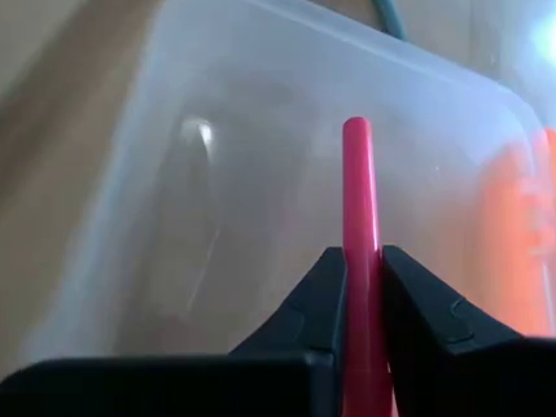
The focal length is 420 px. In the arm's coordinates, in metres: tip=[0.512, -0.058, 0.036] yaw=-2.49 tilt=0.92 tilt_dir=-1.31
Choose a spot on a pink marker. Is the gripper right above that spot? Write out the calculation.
Pink marker: at (367, 399)
Going straight down, the gripper lands at: (309, 289)
Offset right in the picture ≈ -0.010 m (measured in the arm's xy plane; from this camera angle, the point appears right of the landing spot)
Offset up in the picture ≈ -0.031 m
Picture right, in the arm's axes = (cos(yaw), sin(yaw)) = (cos(-2.49), sin(-2.49)) = (-0.795, -0.606)
Picture up, in the arm's axes = (-sin(yaw), cos(yaw)) = (0.606, -0.795)
Move = offset right * picture right + offset up * picture up = -0.010 * (-0.795, -0.606) + (-0.031) * (0.606, -0.795) = (-0.011, 0.031) m
Goal = tip + move = (0.512, -0.058) + (-0.011, 0.031) = (0.501, -0.027) m
Length of the move = sqrt((-0.011)^2 + 0.031^2) = 0.033 m
Lined up (within 0.02 m)? 0.033 >= 0.02, so no
